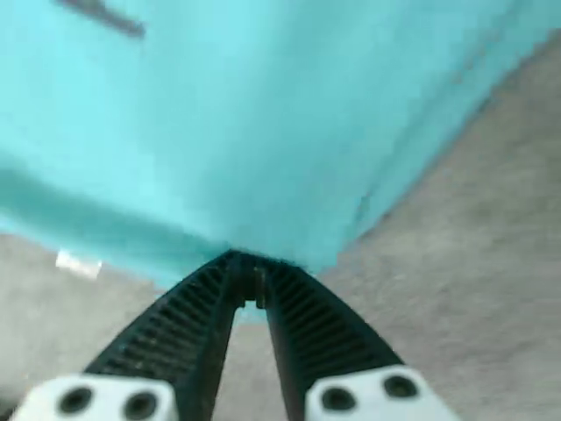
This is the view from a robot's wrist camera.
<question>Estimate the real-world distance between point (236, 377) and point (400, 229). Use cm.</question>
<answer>About 11.5 cm, straight-line.</answer>
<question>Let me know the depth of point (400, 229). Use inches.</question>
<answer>It's about 4.7 in away.</answer>
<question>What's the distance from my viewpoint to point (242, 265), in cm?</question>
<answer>It's about 12.2 cm away.</answer>
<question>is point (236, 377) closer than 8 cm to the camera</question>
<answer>No.</answer>
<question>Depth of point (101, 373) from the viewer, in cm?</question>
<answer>Depth: 8.0 cm.</answer>
